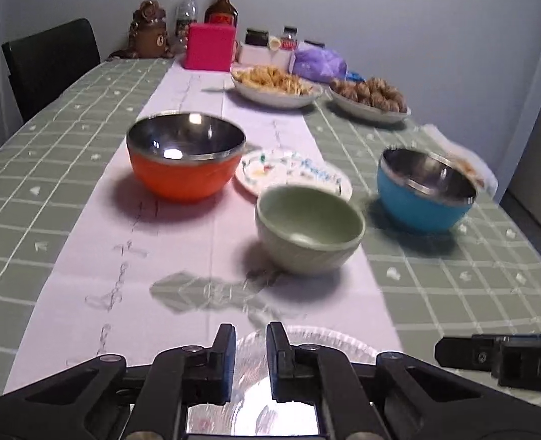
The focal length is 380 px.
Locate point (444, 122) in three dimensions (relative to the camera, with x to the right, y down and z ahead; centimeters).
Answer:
(68.0, -38.6, 132.6)

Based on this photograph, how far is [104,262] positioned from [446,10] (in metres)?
1.33

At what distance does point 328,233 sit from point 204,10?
94.6 centimetres

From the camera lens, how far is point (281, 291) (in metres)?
0.32

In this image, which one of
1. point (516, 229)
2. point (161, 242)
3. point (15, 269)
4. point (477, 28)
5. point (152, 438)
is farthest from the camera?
point (477, 28)

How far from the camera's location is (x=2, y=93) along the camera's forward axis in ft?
3.38

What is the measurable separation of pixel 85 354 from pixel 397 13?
1.28 m

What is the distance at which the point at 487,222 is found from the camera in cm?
49.6

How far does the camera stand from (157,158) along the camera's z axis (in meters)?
0.34

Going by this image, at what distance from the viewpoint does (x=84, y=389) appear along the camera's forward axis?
7.0 centimetres

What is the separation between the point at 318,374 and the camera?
94mm

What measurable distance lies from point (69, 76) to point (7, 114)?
0.59 metres

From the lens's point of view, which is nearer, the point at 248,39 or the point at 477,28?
the point at 248,39

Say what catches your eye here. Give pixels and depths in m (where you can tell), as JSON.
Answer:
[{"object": "blue steel-lined bowl", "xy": [425, 188]}, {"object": "green ceramic bowl", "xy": [310, 229], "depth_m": 0.369}, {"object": "patterned white plate", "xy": [284, 168], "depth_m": 0.496}, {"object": "orange steel-lined bowl", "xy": [184, 158]}, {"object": "pink box", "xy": [210, 47], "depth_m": 0.864}]

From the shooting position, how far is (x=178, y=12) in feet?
3.25

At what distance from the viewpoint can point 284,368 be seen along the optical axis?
0.341 ft

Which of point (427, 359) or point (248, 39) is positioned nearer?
point (427, 359)

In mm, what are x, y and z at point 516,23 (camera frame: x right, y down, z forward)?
(966, -785, 1092)
